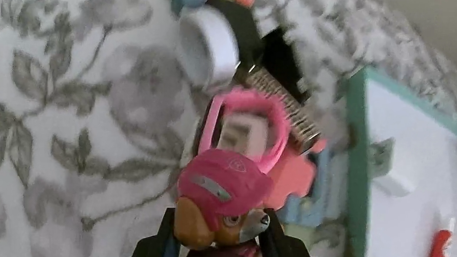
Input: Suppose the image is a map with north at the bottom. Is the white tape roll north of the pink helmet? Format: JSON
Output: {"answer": "no"}
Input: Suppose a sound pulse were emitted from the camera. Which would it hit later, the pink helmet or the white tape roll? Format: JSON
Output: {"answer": "the white tape roll"}
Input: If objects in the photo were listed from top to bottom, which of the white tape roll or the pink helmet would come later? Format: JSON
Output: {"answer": "the pink helmet"}
